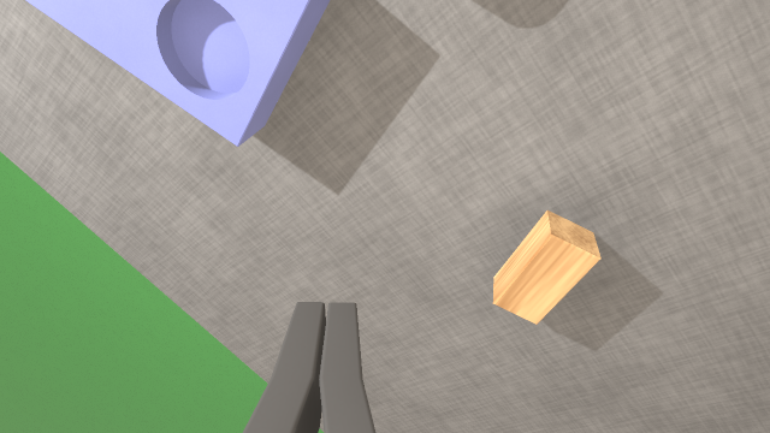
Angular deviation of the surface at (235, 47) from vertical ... 90°
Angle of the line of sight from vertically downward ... 35°
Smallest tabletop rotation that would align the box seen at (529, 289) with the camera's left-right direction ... 67°
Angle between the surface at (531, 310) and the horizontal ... 0°
